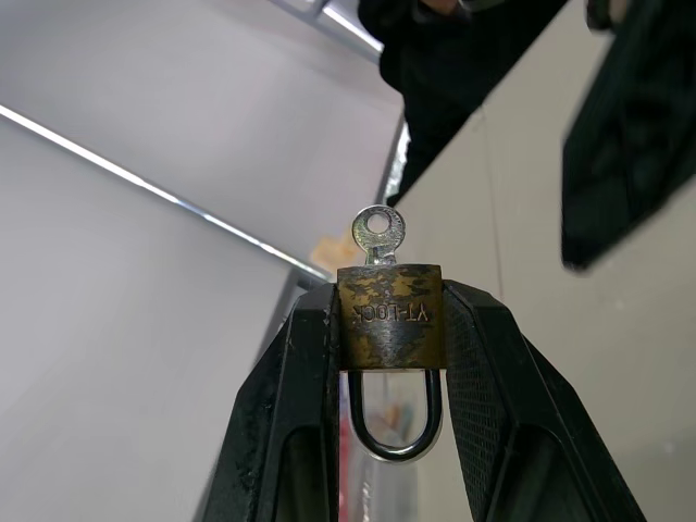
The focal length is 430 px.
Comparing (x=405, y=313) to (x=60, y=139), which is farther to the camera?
(x=60, y=139)

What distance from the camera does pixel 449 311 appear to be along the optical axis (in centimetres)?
8.9

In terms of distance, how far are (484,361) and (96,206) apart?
977 millimetres

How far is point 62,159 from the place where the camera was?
2.920 ft

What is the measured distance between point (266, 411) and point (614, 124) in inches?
3.13

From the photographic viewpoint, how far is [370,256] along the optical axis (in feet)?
0.347

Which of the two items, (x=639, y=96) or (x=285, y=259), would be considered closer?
(x=639, y=96)

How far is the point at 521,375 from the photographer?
0.063 meters

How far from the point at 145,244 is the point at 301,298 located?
0.885 metres

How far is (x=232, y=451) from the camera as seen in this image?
0.058 meters

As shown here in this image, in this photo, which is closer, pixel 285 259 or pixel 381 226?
pixel 381 226

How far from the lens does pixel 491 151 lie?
1.812ft

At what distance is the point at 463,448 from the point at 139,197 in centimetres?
98.3

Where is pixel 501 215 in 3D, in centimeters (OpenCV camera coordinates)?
(15.8, -4.9, 44.3)

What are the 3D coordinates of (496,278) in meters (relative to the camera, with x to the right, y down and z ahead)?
(0.136, 0.015, 0.396)

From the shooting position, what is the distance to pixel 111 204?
2.913 feet

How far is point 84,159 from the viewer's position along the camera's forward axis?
912 millimetres

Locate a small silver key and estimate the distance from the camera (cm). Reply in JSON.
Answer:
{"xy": [376, 235], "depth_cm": 10.9}
